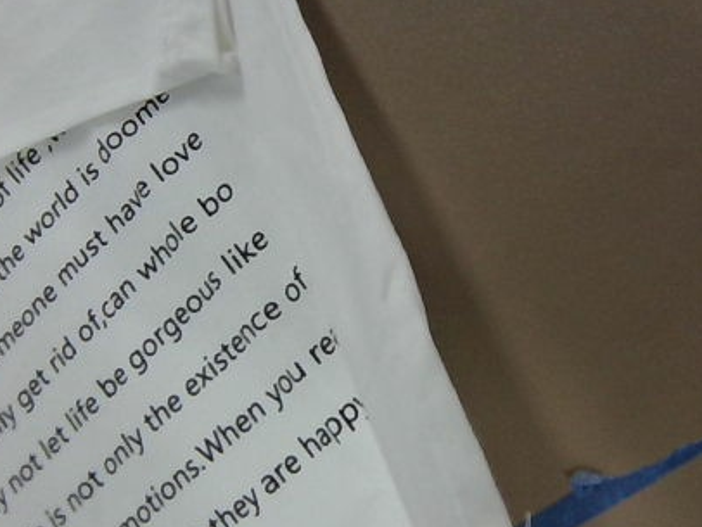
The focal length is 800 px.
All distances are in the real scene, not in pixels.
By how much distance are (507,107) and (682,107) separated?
0.05 metres

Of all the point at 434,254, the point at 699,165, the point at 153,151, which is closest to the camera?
the point at 699,165

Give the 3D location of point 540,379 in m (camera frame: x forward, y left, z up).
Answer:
(0.250, -0.060, -0.037)

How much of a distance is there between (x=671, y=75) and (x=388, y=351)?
0.395ft

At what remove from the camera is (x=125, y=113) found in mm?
289

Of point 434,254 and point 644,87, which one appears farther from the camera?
point 434,254

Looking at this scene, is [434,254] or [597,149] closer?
[597,149]

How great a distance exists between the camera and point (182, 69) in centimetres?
28.4

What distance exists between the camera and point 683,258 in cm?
23.3

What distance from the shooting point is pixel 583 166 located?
24.3 centimetres

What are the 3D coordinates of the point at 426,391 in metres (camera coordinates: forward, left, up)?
(0.191, -0.018, -0.030)

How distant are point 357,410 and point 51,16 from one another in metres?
0.19

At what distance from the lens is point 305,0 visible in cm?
27.8

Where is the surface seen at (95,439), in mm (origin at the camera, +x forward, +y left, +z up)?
(282, 86, -59)

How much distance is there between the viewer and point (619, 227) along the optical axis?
0.785 ft

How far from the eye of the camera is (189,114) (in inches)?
11.15

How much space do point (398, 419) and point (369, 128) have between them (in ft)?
0.36

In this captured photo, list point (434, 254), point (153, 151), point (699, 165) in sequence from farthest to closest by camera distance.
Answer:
1. point (153, 151)
2. point (434, 254)
3. point (699, 165)

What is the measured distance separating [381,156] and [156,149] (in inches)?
3.13

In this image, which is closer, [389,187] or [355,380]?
[355,380]

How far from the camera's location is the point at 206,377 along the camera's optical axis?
0.27m

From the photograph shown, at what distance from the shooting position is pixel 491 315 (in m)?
0.26

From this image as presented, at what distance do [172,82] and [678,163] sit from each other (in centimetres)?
17.3
